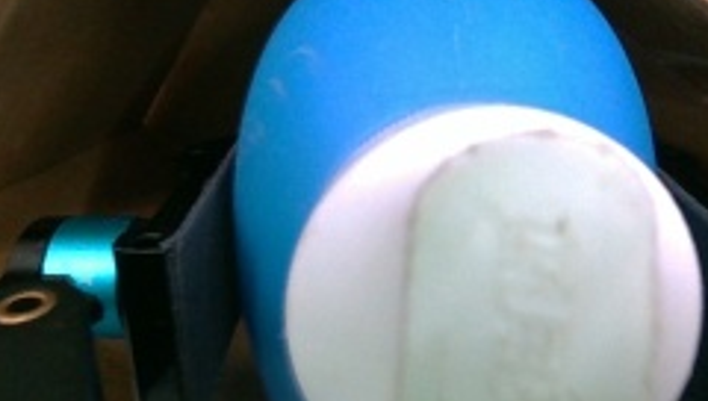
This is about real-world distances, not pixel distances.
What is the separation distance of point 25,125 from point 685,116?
0.119m

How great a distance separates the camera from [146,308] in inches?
2.98

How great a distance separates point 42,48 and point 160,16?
0.070 m

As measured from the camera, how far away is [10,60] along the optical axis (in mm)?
100

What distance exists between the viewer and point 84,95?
5.91 inches

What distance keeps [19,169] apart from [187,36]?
0.105 meters

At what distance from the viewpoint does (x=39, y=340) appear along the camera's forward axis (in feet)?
0.210

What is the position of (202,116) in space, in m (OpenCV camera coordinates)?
(-0.055, -0.031, 0.233)

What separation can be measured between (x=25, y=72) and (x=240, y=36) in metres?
0.125

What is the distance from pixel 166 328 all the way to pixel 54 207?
80 millimetres

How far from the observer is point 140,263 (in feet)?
0.243

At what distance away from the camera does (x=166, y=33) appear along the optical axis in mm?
195

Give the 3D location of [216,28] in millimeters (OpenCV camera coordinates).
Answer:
(-49, -61, 226)

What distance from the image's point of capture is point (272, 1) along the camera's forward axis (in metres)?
0.224

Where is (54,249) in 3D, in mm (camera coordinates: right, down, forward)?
(-36, 6, 78)

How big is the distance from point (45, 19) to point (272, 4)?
128mm

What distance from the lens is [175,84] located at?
23.1 centimetres

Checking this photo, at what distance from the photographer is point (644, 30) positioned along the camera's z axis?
7.7 cm
